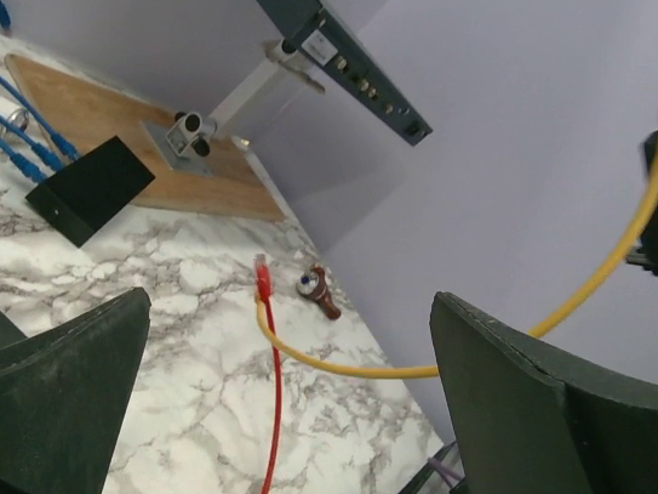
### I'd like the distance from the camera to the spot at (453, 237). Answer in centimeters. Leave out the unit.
86.4

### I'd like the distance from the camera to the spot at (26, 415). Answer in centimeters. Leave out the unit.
8.4

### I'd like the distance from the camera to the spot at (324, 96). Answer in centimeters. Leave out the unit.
100.1

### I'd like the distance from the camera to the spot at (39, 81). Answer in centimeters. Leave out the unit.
55.1

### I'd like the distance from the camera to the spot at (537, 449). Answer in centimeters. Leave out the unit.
8.4

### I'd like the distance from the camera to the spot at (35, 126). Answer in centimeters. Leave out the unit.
51.0

